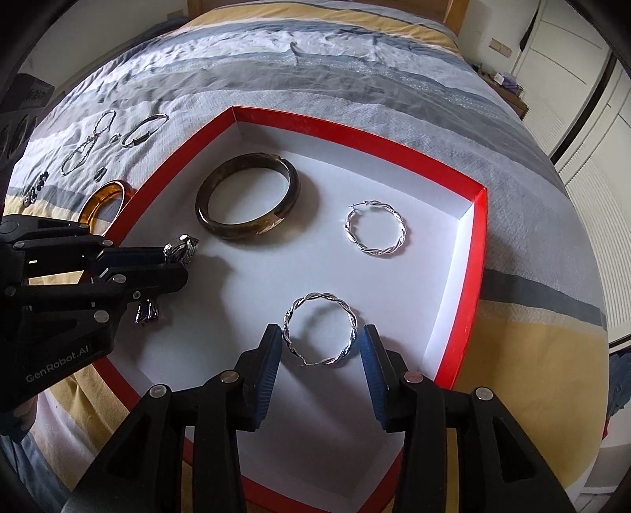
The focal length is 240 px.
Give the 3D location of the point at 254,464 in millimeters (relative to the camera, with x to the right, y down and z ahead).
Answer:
(-35, 104, 95)

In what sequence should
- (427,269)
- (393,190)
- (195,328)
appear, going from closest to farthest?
(195,328), (427,269), (393,190)

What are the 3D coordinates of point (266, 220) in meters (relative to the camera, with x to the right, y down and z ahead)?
(-0.033, -0.029, 0.143)

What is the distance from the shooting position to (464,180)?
0.430 ft

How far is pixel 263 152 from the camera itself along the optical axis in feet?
0.581

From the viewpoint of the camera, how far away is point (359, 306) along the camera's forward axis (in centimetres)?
13.4

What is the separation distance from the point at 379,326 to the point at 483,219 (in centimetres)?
8.9

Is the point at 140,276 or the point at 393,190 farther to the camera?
the point at 393,190

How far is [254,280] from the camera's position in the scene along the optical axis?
137 mm

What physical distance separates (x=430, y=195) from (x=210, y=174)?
16.0cm

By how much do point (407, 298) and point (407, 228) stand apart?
4.9 cm

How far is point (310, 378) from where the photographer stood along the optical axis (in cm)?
11.7

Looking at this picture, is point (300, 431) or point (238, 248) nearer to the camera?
point (300, 431)

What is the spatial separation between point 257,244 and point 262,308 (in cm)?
4.0

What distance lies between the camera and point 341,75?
264mm

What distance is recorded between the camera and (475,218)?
0.431 ft

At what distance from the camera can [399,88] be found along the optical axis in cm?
26.3
